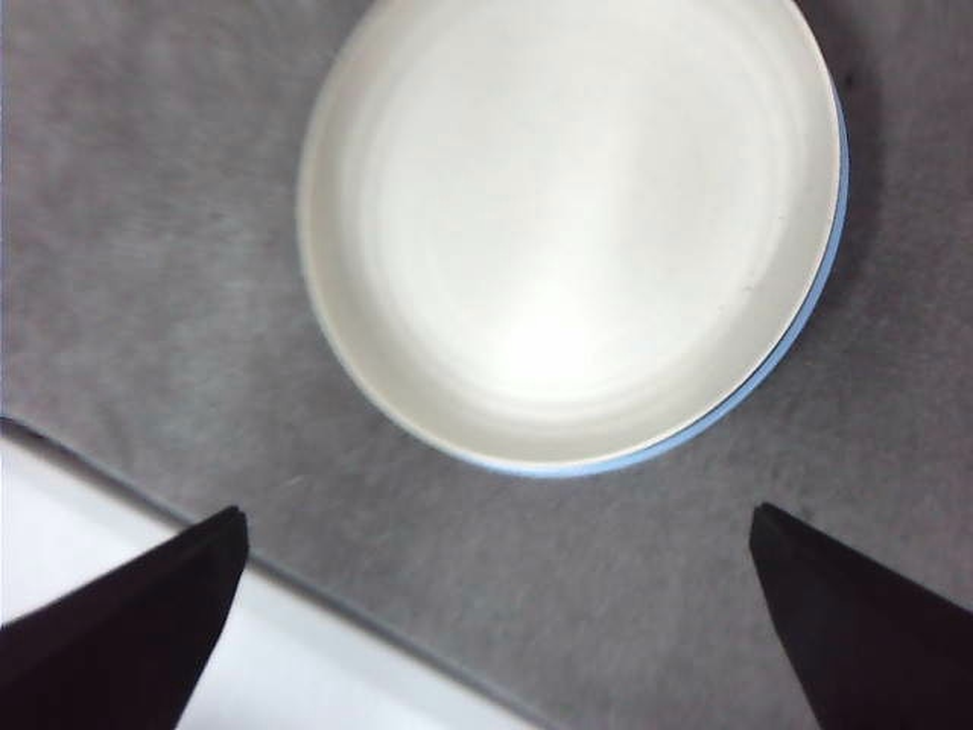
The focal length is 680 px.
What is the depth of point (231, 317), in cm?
35.2
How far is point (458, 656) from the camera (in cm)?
28.4
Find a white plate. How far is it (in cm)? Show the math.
Position in the image: (572, 204)
Edges: (300, 237), (836, 237)
Size in the image = 836 - 300 = 536 px
Actual size ≈ 20.9 cm
Depth = focal length · actual size / size in the image = 680 · 20.9 / 536 = 26.5 cm
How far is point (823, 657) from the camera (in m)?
0.100
